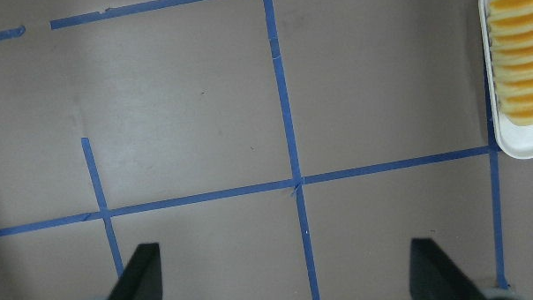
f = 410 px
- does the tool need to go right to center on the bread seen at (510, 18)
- Yep
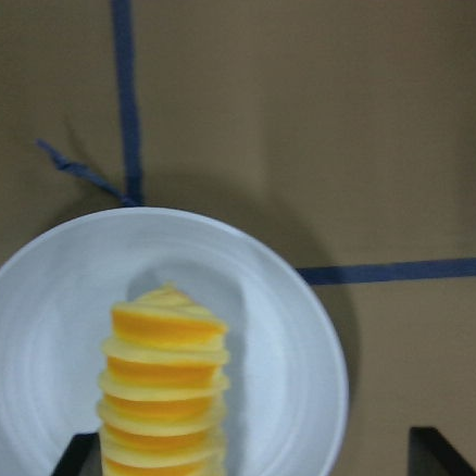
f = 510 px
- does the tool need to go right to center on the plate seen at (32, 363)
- Nope
